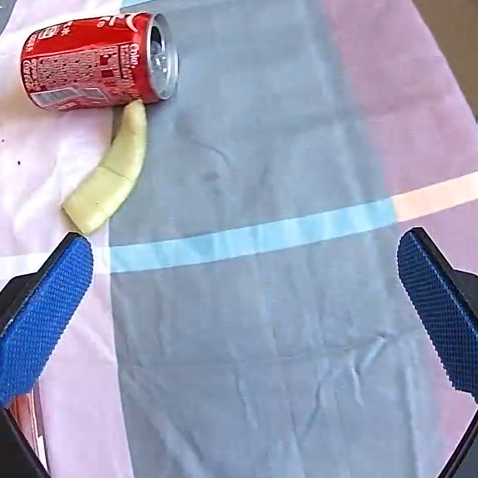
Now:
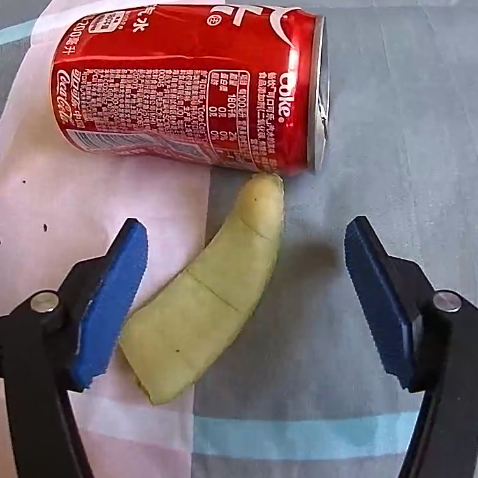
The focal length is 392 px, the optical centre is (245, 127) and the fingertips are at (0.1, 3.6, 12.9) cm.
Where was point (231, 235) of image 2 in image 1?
[121, 139]
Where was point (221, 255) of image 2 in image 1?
[117, 150]
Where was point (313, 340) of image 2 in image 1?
[172, 194]
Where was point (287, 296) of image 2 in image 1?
[155, 172]
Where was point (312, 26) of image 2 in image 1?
[147, 20]
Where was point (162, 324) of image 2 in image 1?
[87, 192]
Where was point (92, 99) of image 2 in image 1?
[43, 73]
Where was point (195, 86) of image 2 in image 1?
[93, 57]
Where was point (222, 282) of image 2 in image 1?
[118, 165]
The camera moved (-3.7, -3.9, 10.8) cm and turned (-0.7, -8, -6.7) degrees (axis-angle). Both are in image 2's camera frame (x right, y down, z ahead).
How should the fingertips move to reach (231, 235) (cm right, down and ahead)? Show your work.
In image 1: (121, 139)
Lens distortion: small
Without the rotation = (121, 139) rotated by (0.7, 8, 6.7) degrees = (179, 123)
Disparity in y = 123 − 235 = -112 px
Pixels from centre = 123 − 127 = -4 px
Depth = (focal length × move down − pixels from centre × move ahead) ÷ disparity = (392 × (-3.9) − (-4) × 10.8) ÷ (-112) = (-1528.8 − (-43.2)) ÷ (-112) = -1485.6 ÷ (-112) = 13.3 cm
Right of the camera = (x − centre x) × depth ÷ focal length = (231 − 245) × 13.3 ÷ 392 = -0.5 cm
Down from the camera = (y − centre y) × depth ÷ focal length = (235 − 127) × 13.3 ÷ 392 = 3.7 cm
From the fingertips = (right, down, depth) − fingertips = (-0.5, 3.7, 13.3) − (0.1, 3.6, 12.9) = (-0.6, 0.1, 0.4) cm
Between the fingers? yes
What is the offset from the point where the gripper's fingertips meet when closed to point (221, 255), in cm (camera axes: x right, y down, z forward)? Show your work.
In image 1: (117, 150)
Lens distortion: small
Without the rotation = (117, 150) rotated by (0.7, 8, 6.7) degrees = (174, 133)
Disparity in y = 133 − 255 = -122 px
Pixels from centre = 133 − 127 = 6 px
Depth = (focal length × move down − pixels from centre × move ahead) ÷ disparity = (392 × (-3.9) − 6 × 10.8) ÷ (-122) = (-1528.8 − 64.8) ÷ (-122) = -1593.6 ÷ (-122) = 13.1 cm
Right of the camera ≈ -0.8 cm
Down from the camera ≈ 4.4 cm
From the fingertips = (right, down, depth) − fingertips = (-0.8, 4.4, 13.1) − (0.1, 3.6, 12.9) = (-0.9, 0.8, 0.2) cm
Between the fingers? yes
